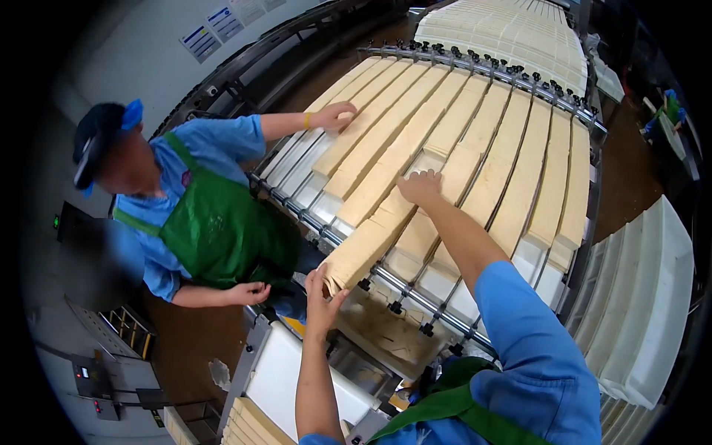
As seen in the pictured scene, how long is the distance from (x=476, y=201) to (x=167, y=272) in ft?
2.862

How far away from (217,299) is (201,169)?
14.24 inches

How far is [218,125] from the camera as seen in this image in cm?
51.2

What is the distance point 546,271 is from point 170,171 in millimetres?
987

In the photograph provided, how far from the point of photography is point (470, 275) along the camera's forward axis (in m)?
0.333

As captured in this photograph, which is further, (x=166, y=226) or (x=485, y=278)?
(x=166, y=226)

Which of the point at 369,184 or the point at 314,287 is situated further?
the point at 369,184

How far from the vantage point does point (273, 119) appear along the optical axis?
0.655 m

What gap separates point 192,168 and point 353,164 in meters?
0.476

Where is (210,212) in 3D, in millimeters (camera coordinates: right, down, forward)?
(-408, -51, 505)

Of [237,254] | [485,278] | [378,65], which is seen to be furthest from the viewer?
[378,65]

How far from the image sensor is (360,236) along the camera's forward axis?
54.2 cm

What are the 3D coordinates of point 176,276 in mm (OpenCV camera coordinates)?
(-556, 131, 498)

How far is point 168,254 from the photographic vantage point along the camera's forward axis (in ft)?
1.406

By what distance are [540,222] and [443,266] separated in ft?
0.925

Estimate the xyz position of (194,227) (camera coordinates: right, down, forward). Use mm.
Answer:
(-436, -13, 468)

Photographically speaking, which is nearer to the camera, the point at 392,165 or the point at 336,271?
the point at 336,271

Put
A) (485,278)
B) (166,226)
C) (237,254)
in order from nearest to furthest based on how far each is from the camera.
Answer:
1. (485,278)
2. (166,226)
3. (237,254)

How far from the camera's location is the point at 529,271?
1.503 ft

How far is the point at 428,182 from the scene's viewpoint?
0.537m

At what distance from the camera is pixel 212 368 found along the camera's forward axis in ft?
5.784

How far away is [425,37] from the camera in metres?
1.029

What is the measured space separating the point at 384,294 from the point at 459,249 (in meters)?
0.976
